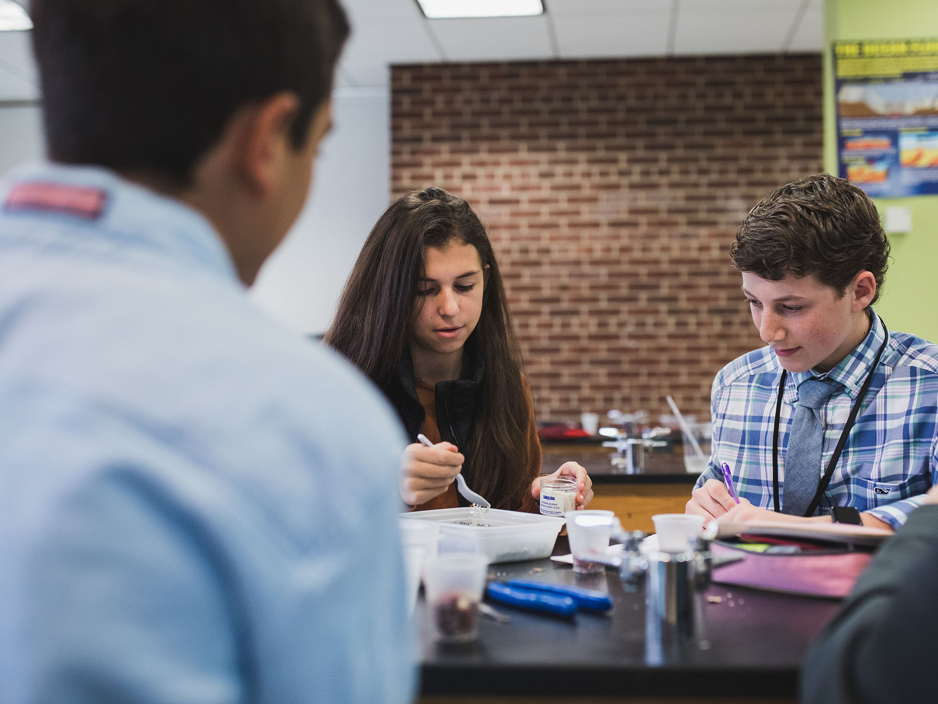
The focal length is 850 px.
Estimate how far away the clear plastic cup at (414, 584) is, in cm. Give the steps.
Opposite edges: (411, 544), (411, 615)
Actual size ~ 9.1 cm
Apparent size = 615 - 544 = 71 px
Distance = focal length * actual size / apparent size = 850 * 9.1 / 71 = 108.9 cm
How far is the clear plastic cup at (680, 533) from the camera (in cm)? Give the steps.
Opposite edges: (652, 519), (703, 519)
Actual size ~ 6.6 cm
Apparent size = 703 - 652 = 51 px
Distance = focal length * actual size / apparent size = 850 * 6.6 / 51 = 110.0 cm
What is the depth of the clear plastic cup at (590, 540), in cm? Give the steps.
Opposite edges: (590, 510), (590, 573)
Actual size ~ 9.4 cm
Apparent size = 573 - 510 = 63 px
Distance = focal length * actual size / apparent size = 850 * 9.4 / 63 = 126.8 cm
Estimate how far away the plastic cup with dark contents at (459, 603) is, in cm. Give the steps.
Opposite edges: (455, 552), (455, 643)
Actual size ~ 10.4 cm
Apparent size = 643 - 552 = 91 px
Distance = focal length * actual size / apparent size = 850 * 10.4 / 91 = 97.1 cm
